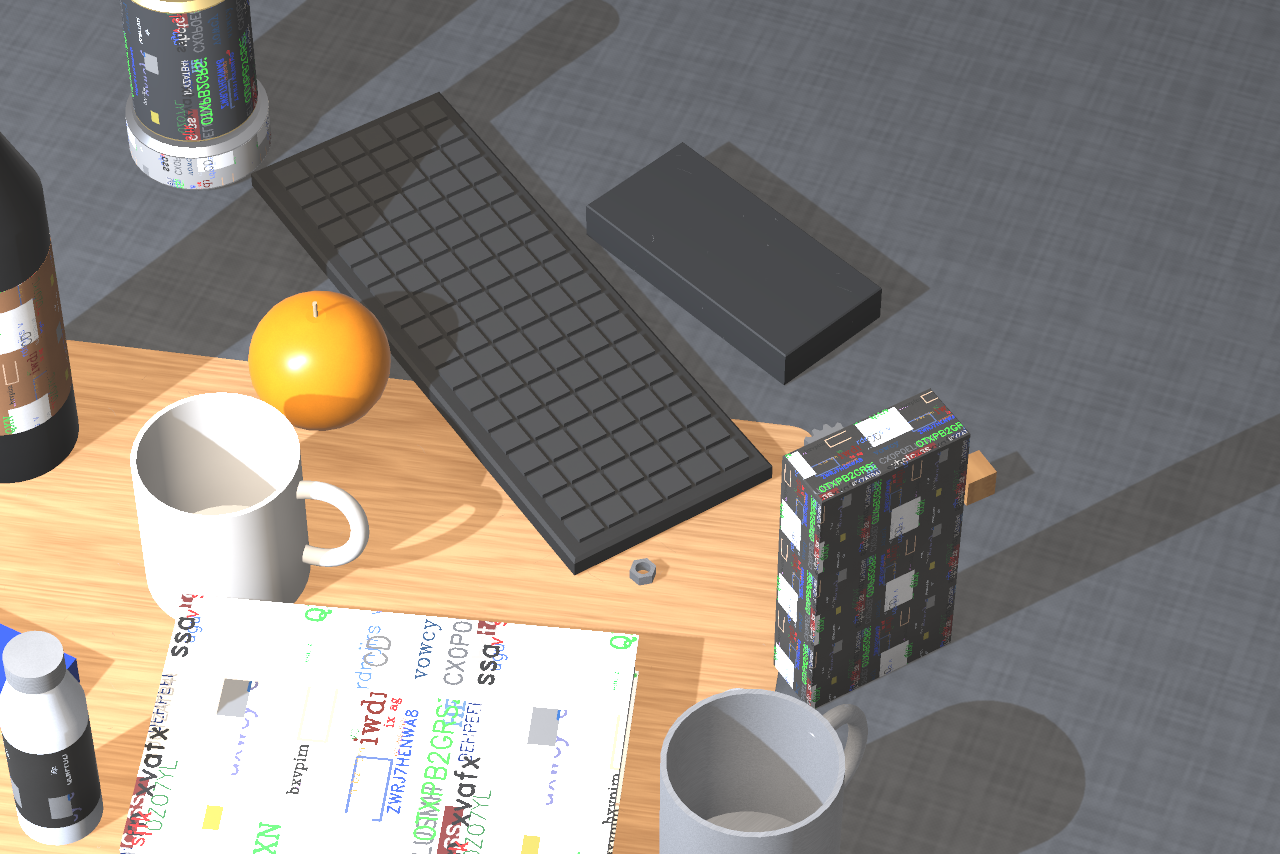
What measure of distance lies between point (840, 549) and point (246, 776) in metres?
0.326

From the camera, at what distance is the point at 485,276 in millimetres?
2308

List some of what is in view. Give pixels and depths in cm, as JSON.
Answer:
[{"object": "cube", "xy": [979, 478], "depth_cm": 220.4}, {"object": "nut", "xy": [642, 566], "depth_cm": 218.2}]

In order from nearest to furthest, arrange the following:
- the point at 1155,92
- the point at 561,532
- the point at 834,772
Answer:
the point at 834,772
the point at 561,532
the point at 1155,92

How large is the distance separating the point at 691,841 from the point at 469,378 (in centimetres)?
39.3

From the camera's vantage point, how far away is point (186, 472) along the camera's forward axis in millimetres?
2178

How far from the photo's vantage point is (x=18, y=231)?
2.094 m

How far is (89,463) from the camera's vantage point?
223.4 centimetres

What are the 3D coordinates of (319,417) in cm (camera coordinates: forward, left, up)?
(221.4, 17.7, 0.5)

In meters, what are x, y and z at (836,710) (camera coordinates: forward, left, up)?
(2.006, -0.098, -0.142)

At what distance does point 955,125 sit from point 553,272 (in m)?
0.279

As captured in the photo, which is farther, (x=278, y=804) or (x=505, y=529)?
(x=505, y=529)

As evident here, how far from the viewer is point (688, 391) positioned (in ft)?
7.377

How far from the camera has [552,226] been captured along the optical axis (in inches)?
92.10

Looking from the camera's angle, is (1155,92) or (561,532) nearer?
(561,532)

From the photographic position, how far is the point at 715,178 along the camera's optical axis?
2350mm

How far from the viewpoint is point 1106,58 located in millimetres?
2457

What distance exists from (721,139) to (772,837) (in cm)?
59.8
